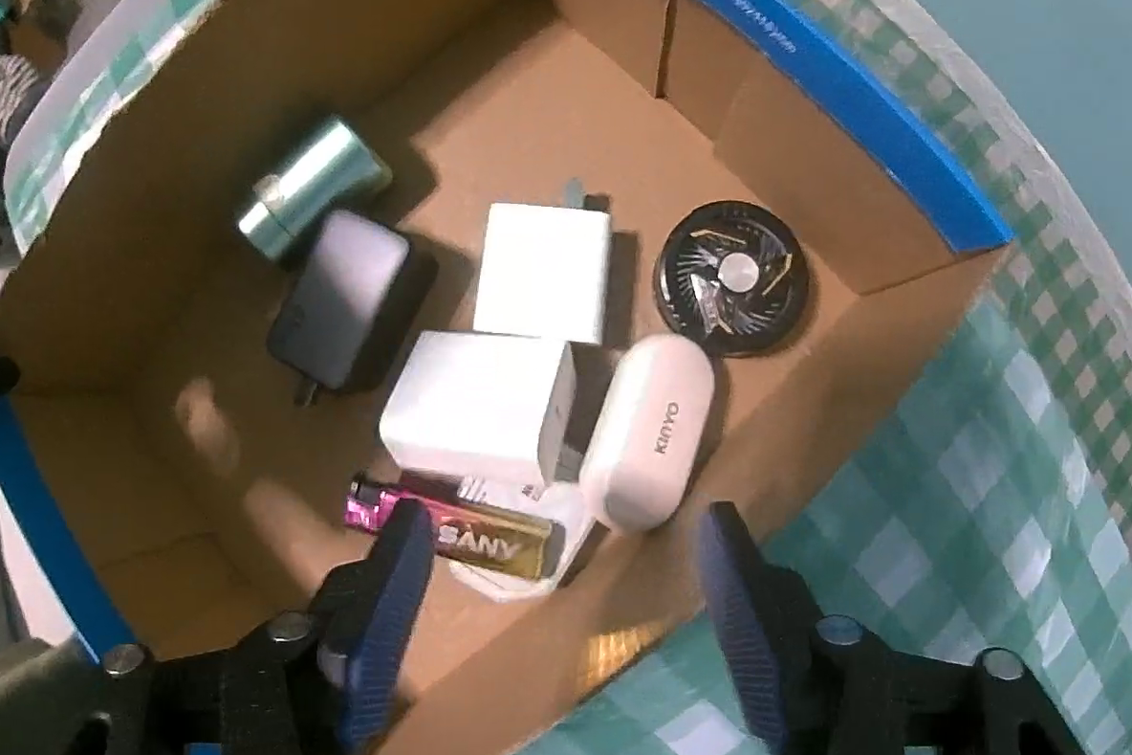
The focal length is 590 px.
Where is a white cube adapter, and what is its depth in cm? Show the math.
Location: (478, 406)
Edges: (470, 475), (485, 333)
Size in the image = √((485 - 470)² + (475 - 333)²) = 143 px
Real size ≈ 4.9 cm
Depth = focal length × real size / size in the image = 590 × 4.9 / 143 = 20.2 cm
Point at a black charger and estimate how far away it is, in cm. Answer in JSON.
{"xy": [345, 320], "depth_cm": 20.6}
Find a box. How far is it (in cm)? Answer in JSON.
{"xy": [515, 30], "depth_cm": 24.6}
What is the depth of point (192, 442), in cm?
24.7
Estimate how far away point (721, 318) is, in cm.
20.6
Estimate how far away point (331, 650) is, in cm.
6.7
